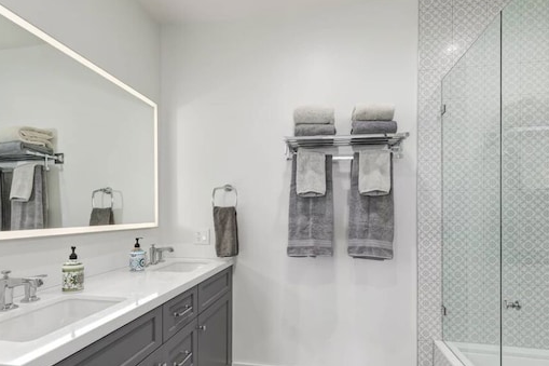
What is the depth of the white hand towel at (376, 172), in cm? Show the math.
Endpoints: (374, 148), (374, 195)
Physical size: about 29.1 cm
Size in pixels = 195 - 148 = 47 px
Focal length: about 360 px
Distance = focal length * physical size / size in pixels = 360 * 29.1 / 47 = 222.9 cm
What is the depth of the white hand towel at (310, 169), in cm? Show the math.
Endpoints: (310, 149), (310, 196)
Physical size: about 30.0 cm
Size in pixels = 196 - 149 = 47 px
Distance = focal length * physical size / size in pixels = 360 * 30.0 / 47 = 229.8 cm
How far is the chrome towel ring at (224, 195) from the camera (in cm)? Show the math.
Endpoints: (211, 196), (238, 196)
Physical size: about 19.5 cm
Size in pixels = 238 - 211 = 27 px
Distance = focal length * physical size / size in pixels = 360 * 19.5 / 27 = 260.0 cm
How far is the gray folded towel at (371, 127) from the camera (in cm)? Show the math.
Endpoints: (351, 127), (397, 127)
Physical size: about 28.0 cm
Size in pixels = 397 - 351 = 46 px
Distance = focal length * physical size / size in pixels = 360 * 28.0 / 46 = 219.1 cm
